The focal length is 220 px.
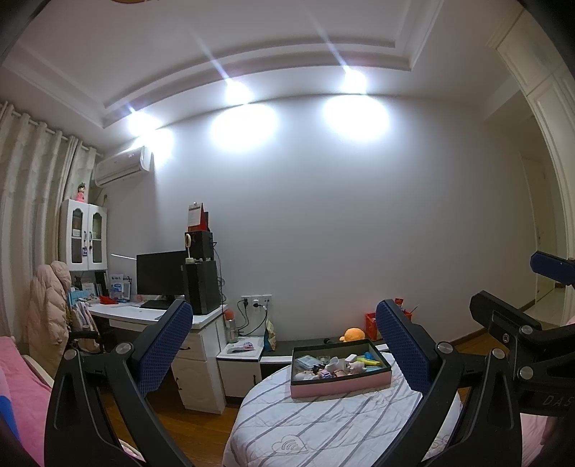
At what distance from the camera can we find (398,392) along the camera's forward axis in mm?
406

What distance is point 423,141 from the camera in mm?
1692

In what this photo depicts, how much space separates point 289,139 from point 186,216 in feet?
3.69

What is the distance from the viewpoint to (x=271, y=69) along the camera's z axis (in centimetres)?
144.3

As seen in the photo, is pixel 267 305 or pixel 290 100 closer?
pixel 267 305

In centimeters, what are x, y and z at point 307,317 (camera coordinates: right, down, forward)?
(19.7, 64.0, 166.1)

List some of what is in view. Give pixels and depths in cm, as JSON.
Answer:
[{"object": "striped white cloth", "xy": [323, 424], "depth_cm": 35.3}, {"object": "yellow highlighter", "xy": [370, 361], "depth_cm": 57.0}, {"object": "white desk", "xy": [201, 323], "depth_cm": 121.2}, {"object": "pink-sided box", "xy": [340, 383], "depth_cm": 47.9}]

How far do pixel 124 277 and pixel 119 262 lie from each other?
18.1 centimetres

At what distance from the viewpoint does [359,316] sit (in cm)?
162.4

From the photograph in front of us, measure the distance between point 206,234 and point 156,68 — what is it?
5.086 feet

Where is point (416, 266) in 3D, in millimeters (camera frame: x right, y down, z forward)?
(1135, 255, 1617)

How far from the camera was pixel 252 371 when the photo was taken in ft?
4.17

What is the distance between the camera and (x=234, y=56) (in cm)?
131.6

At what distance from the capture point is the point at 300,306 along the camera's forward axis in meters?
1.67

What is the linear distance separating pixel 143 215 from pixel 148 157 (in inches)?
24.22

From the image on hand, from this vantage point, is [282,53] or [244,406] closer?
[244,406]

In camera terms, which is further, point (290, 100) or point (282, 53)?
point (290, 100)

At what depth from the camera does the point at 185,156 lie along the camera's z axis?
1888 millimetres
